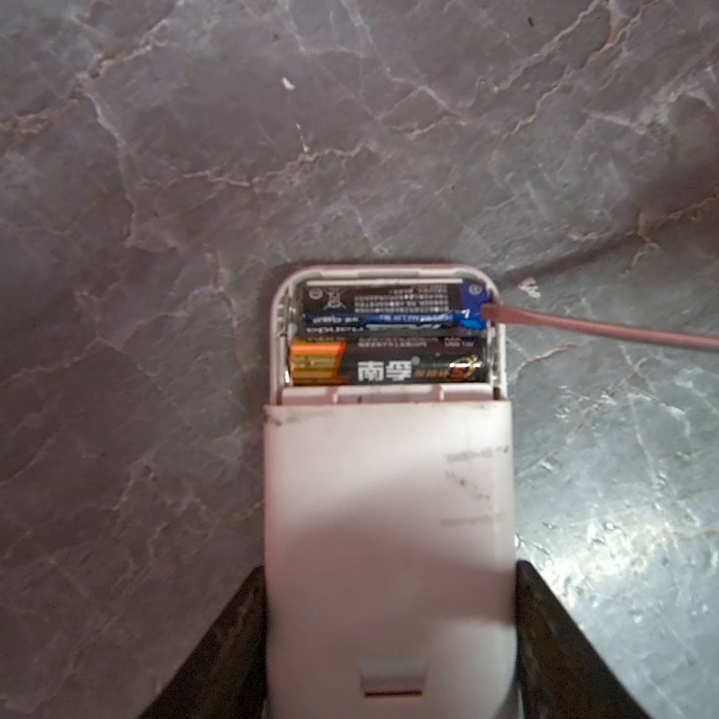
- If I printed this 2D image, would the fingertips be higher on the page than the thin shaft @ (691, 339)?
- no
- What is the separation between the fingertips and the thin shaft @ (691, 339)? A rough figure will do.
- approx. 10 cm
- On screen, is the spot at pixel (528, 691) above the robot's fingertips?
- no
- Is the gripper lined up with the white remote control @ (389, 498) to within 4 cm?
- yes
